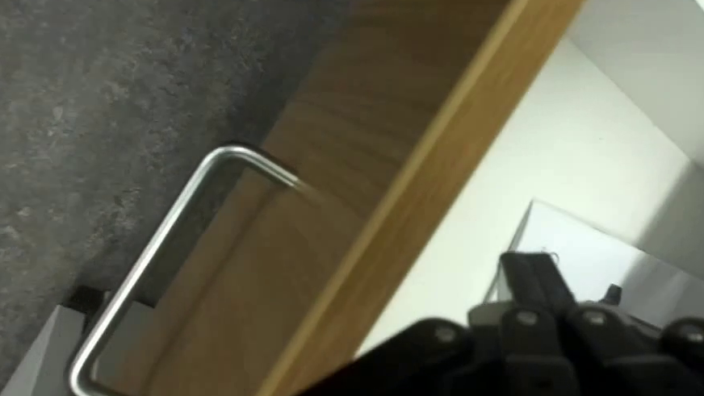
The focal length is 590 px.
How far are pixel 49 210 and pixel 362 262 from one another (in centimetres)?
90.2

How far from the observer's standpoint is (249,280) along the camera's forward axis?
20.2 centimetres

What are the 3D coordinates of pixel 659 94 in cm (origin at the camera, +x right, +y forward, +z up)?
(15.5, 28.7, 5.2)

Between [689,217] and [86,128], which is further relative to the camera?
[86,128]

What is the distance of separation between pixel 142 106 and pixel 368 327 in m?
0.850

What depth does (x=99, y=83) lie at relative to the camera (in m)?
0.902

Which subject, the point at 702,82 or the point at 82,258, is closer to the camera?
the point at 702,82

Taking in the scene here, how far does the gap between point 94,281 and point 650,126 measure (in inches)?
35.32

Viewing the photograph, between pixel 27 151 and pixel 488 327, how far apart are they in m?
0.919

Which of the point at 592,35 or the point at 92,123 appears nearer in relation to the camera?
the point at 592,35

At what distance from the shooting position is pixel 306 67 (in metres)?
0.977

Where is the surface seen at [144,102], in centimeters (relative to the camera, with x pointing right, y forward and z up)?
(-30.6, 92.8, 14.2)

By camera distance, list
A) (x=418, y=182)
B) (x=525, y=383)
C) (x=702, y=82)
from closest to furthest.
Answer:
(x=525, y=383)
(x=418, y=182)
(x=702, y=82)

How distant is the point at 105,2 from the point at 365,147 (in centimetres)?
81.7

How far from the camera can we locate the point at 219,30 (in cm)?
92.5

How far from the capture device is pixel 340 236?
6.33 inches

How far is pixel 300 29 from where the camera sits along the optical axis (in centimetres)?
95.7

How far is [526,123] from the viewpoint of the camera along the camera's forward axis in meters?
0.299

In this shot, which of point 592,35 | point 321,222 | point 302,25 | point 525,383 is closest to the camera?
point 525,383

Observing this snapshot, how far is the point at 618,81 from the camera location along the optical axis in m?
0.304

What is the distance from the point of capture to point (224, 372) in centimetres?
18.0

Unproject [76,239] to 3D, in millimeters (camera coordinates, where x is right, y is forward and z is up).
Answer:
(-420, 958, -64)
